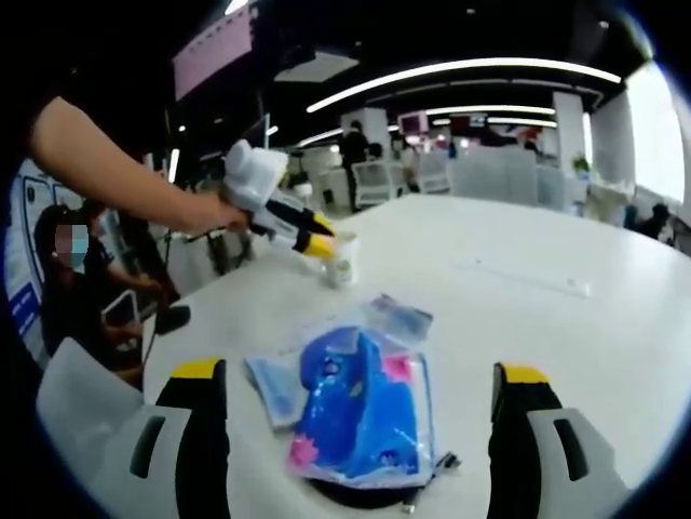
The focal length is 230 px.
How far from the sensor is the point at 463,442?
136mm

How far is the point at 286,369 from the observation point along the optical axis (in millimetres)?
237

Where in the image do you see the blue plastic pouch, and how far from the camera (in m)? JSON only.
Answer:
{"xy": [363, 415], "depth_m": 0.136}

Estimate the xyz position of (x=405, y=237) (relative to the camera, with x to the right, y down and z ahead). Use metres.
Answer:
(0.126, -0.066, 0.575)

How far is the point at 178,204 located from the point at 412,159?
9.334ft

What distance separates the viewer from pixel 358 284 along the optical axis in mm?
401

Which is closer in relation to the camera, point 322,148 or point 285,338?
point 285,338

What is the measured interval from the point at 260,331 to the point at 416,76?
5.50m

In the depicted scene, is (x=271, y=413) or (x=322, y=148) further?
(x=322, y=148)

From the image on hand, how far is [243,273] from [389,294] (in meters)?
0.38

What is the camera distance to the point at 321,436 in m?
0.14

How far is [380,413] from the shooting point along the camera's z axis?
0.469ft

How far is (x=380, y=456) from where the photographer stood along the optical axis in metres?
0.12

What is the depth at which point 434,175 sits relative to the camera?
8.776ft

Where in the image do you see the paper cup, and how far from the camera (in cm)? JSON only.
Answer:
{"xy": [340, 260], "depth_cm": 37.4}

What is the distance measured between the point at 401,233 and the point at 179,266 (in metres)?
1.67

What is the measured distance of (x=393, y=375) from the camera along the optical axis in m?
0.19

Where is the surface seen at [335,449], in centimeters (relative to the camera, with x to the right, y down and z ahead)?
(-1.5, 13.7, 12.8)

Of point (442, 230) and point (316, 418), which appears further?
point (442, 230)

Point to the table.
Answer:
(561, 292)
